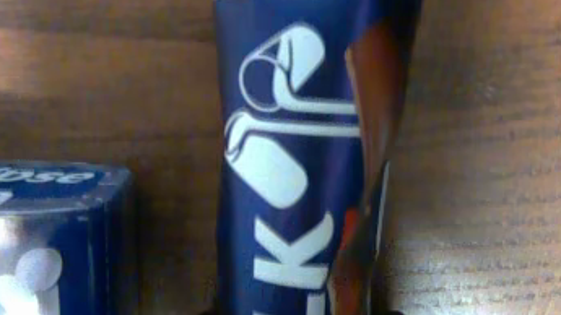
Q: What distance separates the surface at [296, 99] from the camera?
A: About 0.062 meters.
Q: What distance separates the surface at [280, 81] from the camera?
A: About 0.062 meters.
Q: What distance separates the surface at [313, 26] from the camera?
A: About 0.061 meters.
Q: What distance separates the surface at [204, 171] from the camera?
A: About 0.090 meters.
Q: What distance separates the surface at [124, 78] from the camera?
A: About 0.087 meters.
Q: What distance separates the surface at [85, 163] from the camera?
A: About 0.090 meters.
